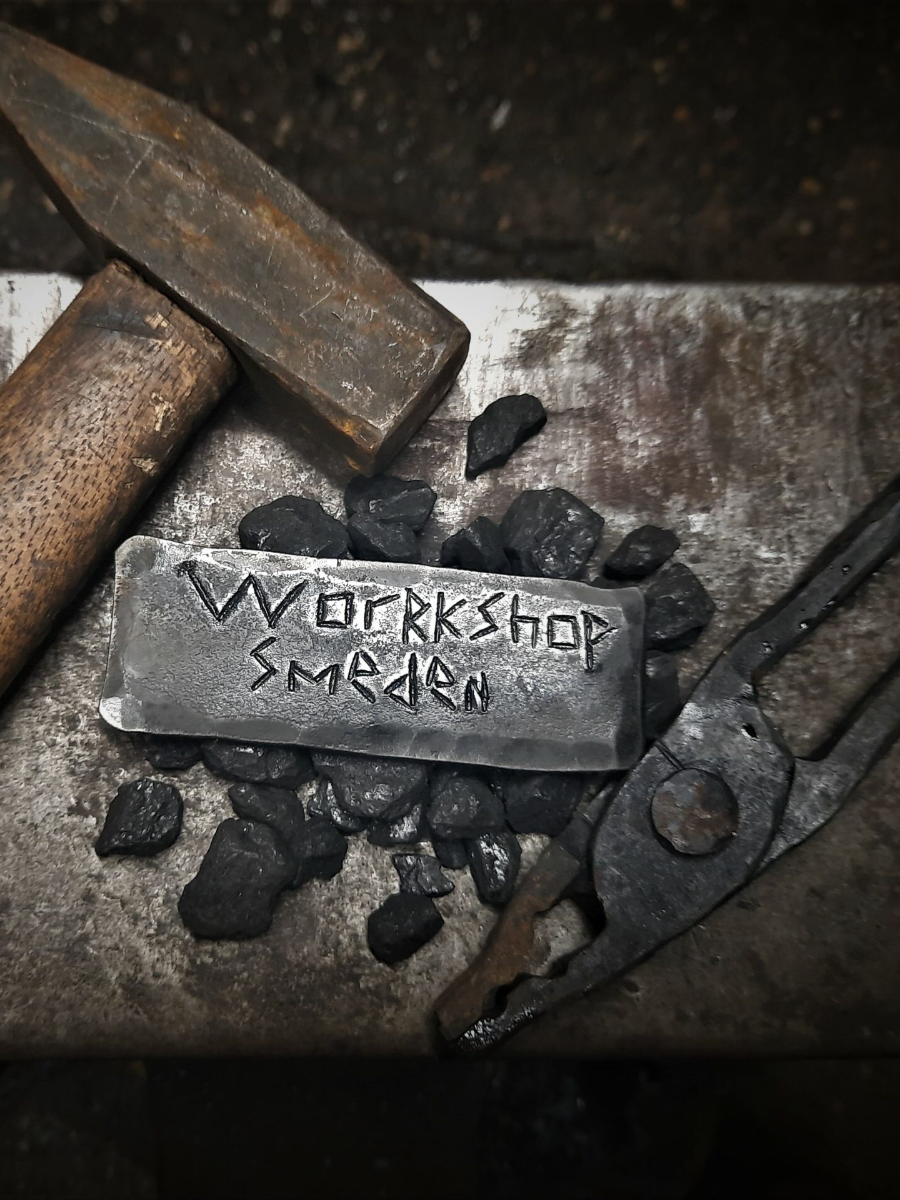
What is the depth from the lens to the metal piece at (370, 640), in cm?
24.8
